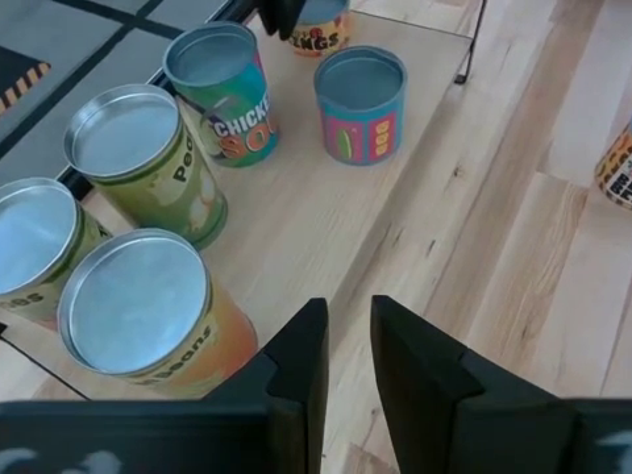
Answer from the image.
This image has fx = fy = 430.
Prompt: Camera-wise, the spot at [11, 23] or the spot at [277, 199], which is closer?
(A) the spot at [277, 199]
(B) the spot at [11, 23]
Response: A

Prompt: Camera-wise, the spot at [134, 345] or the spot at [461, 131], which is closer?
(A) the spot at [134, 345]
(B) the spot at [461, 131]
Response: A

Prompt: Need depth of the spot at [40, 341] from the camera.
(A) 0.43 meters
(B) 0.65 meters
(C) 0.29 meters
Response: C

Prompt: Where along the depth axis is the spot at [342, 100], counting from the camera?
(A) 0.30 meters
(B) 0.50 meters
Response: A

